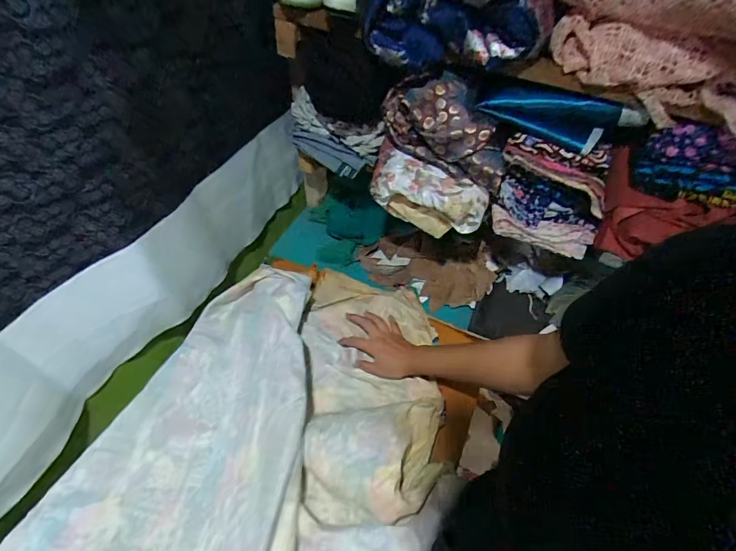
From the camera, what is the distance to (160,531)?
0.503 meters

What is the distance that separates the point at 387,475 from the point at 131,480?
0.362 meters

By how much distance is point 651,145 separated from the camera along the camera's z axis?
0.556m

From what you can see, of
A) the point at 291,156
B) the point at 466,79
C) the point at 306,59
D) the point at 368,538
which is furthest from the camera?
the point at 291,156

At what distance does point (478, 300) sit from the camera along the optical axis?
878 mm

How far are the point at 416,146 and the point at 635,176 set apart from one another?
335 millimetres

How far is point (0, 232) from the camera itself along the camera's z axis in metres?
0.480

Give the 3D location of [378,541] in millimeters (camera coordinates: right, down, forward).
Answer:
(12, 308, 446)

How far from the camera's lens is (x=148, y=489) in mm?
532

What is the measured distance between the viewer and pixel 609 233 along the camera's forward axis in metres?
0.599

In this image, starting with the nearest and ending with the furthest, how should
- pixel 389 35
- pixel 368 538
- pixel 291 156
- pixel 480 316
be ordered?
pixel 368 538 → pixel 389 35 → pixel 480 316 → pixel 291 156

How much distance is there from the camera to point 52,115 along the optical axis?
47.1cm

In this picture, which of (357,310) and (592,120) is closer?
(592,120)

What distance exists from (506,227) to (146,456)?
2.248ft

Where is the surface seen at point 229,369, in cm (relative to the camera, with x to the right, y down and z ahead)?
(-22.7, 15.3, 63.1)

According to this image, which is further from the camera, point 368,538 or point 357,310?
point 357,310

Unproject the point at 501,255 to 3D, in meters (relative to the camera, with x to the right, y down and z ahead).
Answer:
(0.324, -0.048, 0.936)

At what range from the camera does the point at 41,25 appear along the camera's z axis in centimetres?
42.7

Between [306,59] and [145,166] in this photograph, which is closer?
[145,166]

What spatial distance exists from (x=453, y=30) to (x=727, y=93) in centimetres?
37.2

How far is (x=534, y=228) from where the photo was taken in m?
0.684

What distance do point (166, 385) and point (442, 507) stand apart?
0.460m

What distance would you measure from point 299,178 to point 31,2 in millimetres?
673
